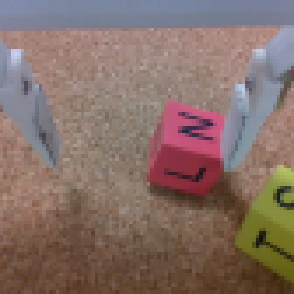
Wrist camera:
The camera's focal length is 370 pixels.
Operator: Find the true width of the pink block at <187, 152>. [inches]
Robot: Close to 1.2 inches.
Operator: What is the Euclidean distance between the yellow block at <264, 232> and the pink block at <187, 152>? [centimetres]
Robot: They're about 5.1 centimetres apart.
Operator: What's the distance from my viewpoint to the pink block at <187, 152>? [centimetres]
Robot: It's 17.9 centimetres away.
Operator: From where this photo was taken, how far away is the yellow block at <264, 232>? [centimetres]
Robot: The yellow block at <264, 232> sits about 16.8 centimetres away.
